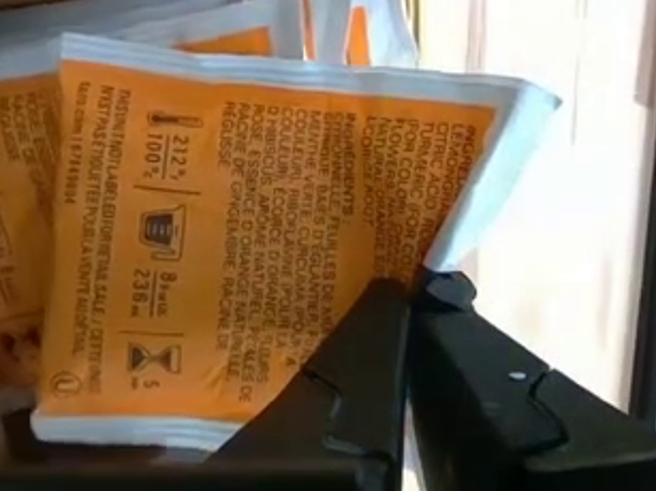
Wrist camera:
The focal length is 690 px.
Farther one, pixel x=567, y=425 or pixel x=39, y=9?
Pixel x=39, y=9.

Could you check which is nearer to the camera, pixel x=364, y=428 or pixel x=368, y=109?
Pixel x=364, y=428.

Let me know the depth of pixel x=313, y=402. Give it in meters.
Around 0.069 m.

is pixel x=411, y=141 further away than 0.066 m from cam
Yes.

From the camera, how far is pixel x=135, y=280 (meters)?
Around 0.121 m.

